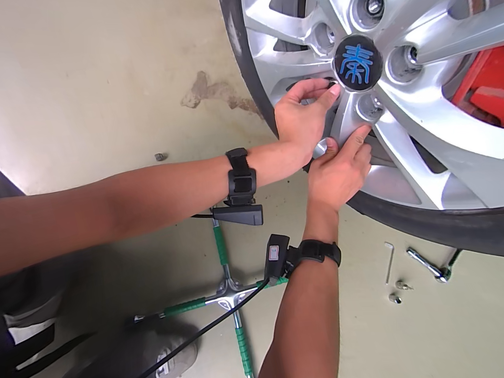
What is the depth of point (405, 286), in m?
0.533
